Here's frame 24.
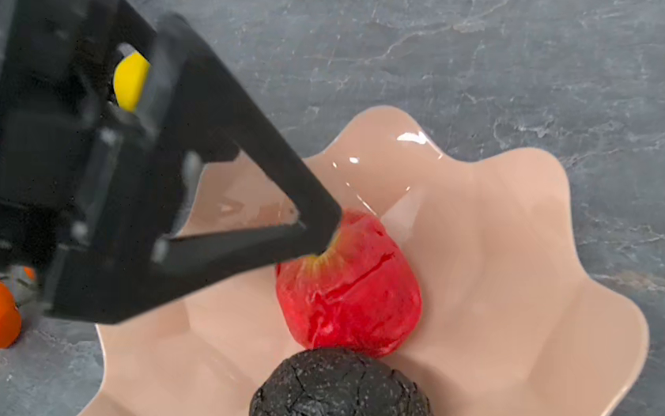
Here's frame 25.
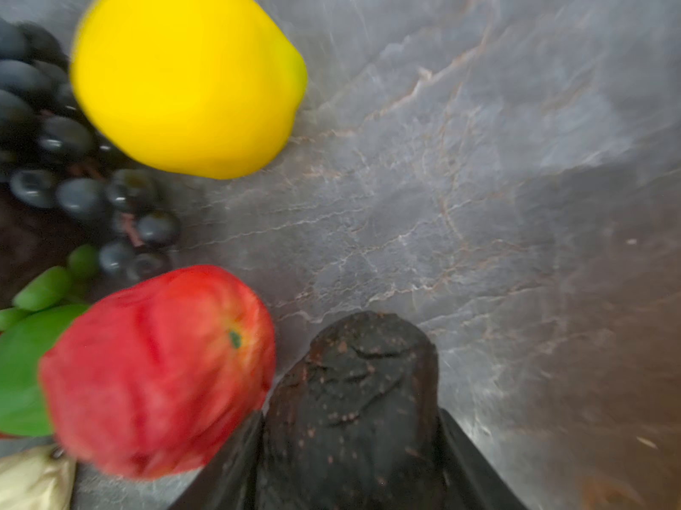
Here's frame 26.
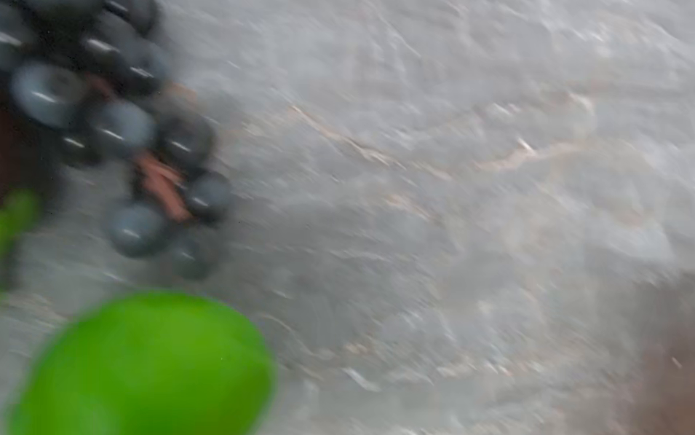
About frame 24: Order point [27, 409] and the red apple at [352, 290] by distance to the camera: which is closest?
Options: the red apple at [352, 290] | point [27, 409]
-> the red apple at [352, 290]
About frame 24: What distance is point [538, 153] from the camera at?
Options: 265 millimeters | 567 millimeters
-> 265 millimeters
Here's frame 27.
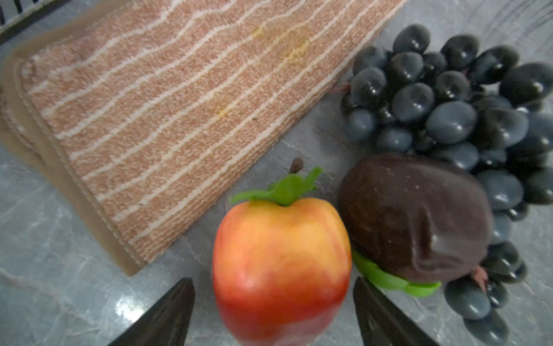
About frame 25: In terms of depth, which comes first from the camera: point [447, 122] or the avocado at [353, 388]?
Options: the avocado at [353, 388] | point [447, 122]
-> the avocado at [353, 388]
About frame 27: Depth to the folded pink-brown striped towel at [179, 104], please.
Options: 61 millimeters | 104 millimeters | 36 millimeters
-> 104 millimeters
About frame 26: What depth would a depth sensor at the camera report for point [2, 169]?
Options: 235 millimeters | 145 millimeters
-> 145 millimeters
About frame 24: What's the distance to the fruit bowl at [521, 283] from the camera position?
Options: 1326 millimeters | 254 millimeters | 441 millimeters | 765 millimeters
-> 254 millimeters
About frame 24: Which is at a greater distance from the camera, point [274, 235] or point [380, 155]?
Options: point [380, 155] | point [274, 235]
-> point [380, 155]
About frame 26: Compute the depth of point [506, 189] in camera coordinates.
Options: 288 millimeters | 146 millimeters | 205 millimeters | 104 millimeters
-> 205 millimeters
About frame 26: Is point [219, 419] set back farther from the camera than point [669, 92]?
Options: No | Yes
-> No
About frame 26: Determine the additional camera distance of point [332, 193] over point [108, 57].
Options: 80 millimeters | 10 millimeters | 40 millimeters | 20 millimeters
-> 40 millimeters
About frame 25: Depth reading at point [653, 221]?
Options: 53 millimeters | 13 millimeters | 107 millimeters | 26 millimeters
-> 107 millimeters
